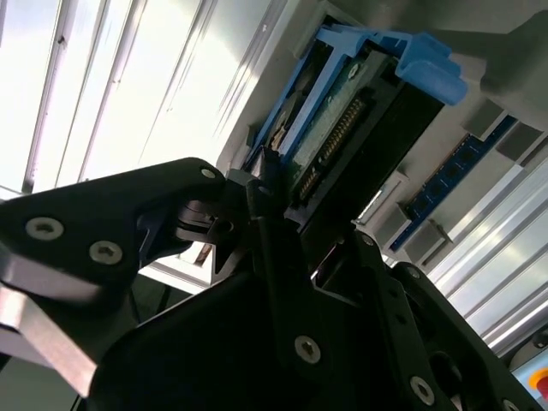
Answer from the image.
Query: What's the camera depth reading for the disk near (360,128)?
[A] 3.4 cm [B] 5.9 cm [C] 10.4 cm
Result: C
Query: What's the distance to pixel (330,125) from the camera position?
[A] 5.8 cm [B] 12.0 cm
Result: B
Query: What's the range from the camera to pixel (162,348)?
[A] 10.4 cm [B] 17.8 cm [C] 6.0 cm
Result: C
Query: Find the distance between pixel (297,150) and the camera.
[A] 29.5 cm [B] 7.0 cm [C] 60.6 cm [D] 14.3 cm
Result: D
